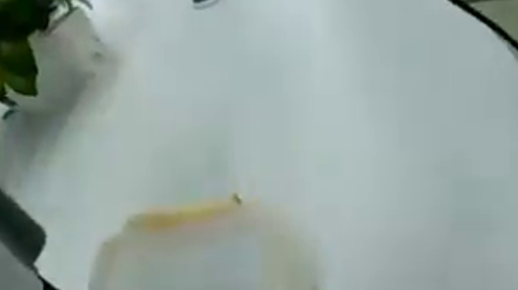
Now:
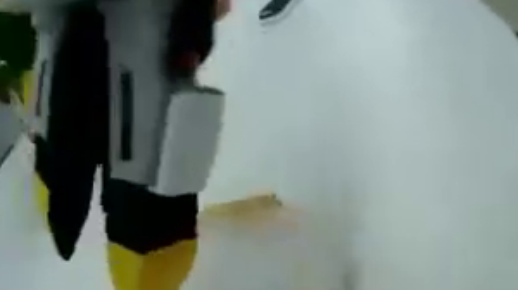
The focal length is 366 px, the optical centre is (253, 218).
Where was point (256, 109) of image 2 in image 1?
[200, 100]
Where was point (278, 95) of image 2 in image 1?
[222, 84]
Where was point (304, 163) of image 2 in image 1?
[258, 154]
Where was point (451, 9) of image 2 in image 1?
out of view
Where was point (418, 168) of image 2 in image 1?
[380, 152]
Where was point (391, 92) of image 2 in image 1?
[342, 73]
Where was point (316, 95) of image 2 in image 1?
[263, 81]
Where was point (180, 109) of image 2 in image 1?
moved
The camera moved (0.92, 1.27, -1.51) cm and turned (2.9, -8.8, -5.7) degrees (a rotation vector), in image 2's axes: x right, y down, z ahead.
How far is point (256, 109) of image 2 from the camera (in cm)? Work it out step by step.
Same point in image 1: (200, 100)
Lens distortion: too large to triangulate
Depth: about 38.3 cm
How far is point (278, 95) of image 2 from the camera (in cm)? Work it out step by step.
Same point in image 1: (222, 84)
Lens distortion: too large to triangulate
Depth: about 37.9 cm
